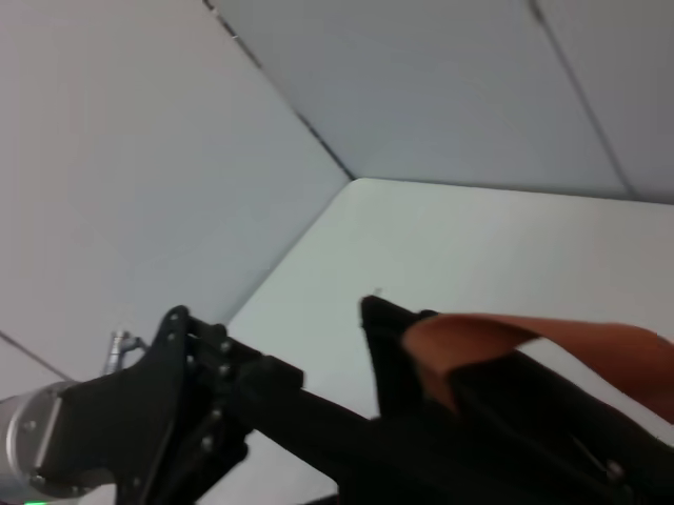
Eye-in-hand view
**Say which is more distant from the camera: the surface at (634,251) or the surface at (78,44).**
surface at (78,44)

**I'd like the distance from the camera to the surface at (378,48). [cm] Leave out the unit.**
56.8

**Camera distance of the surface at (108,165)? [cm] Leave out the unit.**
68.4

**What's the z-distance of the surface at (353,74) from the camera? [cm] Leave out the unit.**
62.9

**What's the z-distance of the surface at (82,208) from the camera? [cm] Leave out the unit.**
67.8

